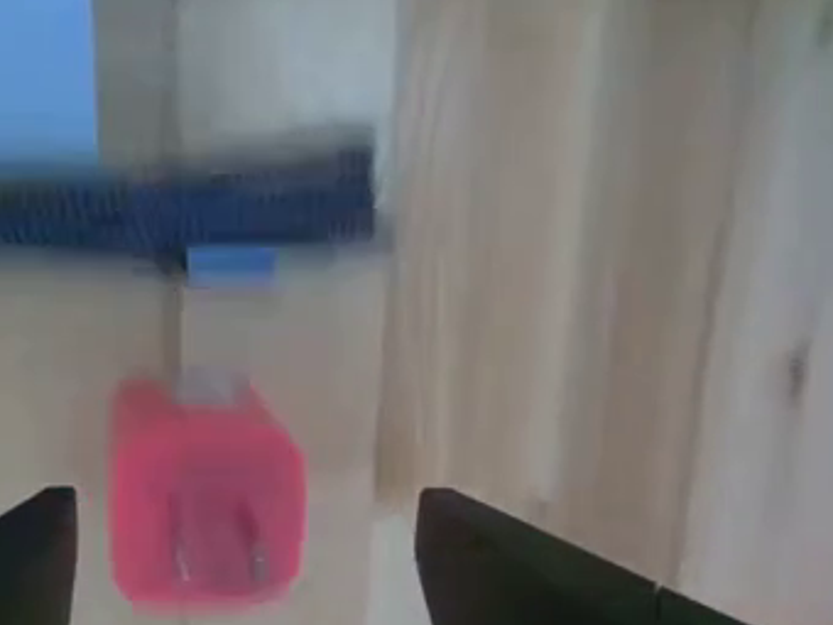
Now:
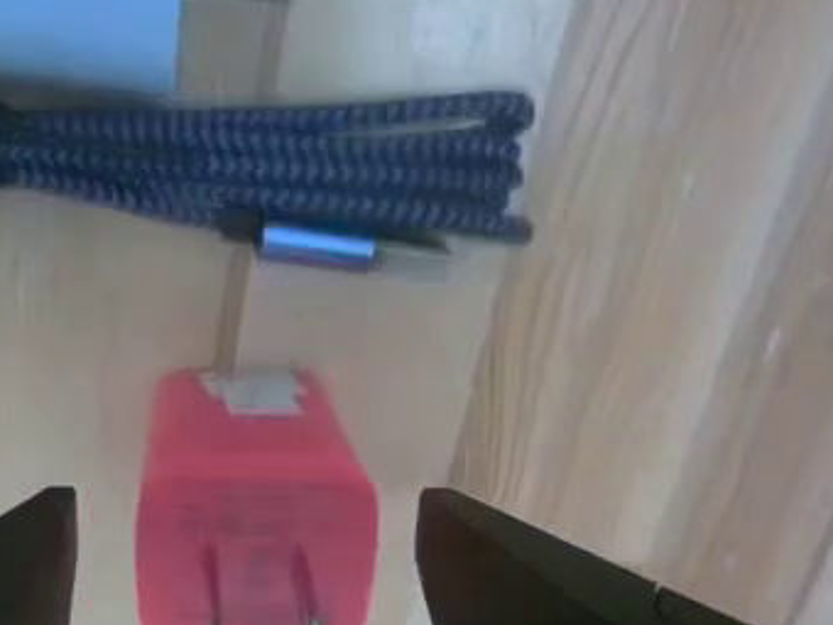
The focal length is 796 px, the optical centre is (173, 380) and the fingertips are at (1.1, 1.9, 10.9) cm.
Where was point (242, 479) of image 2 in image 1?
[193, 452]
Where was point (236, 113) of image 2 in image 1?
[150, 180]
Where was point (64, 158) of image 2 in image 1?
[21, 230]
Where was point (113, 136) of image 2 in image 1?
[58, 208]
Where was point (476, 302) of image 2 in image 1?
[369, 293]
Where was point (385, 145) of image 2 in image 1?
[268, 180]
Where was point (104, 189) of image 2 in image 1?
[55, 248]
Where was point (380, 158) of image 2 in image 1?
[266, 189]
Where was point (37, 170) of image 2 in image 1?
[1, 241]
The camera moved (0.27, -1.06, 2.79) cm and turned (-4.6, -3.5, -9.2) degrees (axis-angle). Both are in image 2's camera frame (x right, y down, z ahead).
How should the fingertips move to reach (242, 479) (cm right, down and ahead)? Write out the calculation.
Match in image 1: (193, 452)
Lens distortion: small
Without the rotation = (193, 452) rotated by (4.6, 3.5, 9.2) degrees = (235, 394)
Parallax in y = 394 - 479 = -85 px
Pixels from centre = 394 - 380 = 14 px
Depth = (focal length × move down - pixels from centre × move ahead) / parallax = (796 × (-1.06) - 14 × 2.79) / (-85) = (-843.76 - 39.06) / (-85) = -882.82 / (-85) = 10.4 cm
Right of the camera = (x - centre x) × depth / focal length = (242 - 173) × 10.4 / 796 = 0.9 cm
Down from the camera = (y - centre y) × depth / focal length = (479 - 380) × 10.4 / 796 = 1.3 cm
Offset = (right, down, depth) - fingertips = (0.9, 1.3, 10.4) - (1.1, 1.9, 10.9) = (-0.2, -0.6, -0.5) cm
If I closed now, would that point be between the fingertips? yes
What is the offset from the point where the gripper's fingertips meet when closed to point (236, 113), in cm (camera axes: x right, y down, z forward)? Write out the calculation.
Match in image 1: (150, 180)
Lens distortion: small
Without the rotation = (150, 180) rotated by (4.6, 3.5, 9.2) degrees = (237, 113)
Parallax in x = 237 - 236 = 1 px, too small to triangulate
Depth ≈ 11.1 cm
Right of the camera = (x - centre x) × depth / focal length = (236 - 173) × 11.1 / 796 = 0.9 cm
Down from the camera = (y - centre y) × depth / focal length = (113 - 380) × 11.1 / 796 = -3.7 cm
Offset = (right, down, depth) - fingertips = (0.9, -3.7, 11.1) - (1.1, 1.9, 10.9) = (-0.2, -5.6, 0.2) cm
If I closed now, would that point be between the fingertips? no
